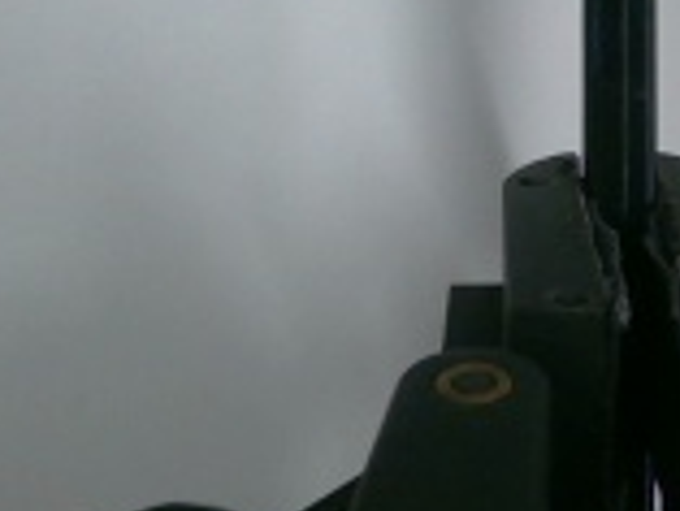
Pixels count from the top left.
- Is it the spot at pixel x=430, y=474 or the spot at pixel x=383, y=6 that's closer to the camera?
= spot at pixel x=430, y=474
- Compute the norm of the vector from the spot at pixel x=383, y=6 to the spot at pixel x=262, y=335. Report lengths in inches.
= 2.8
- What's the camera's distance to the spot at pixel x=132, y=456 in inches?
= 7.7
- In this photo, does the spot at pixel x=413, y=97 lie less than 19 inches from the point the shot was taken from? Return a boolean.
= True
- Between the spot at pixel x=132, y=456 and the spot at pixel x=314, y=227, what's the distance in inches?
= 2.2
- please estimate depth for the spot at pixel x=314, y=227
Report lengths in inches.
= 7.7
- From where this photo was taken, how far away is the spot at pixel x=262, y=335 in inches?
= 7.7
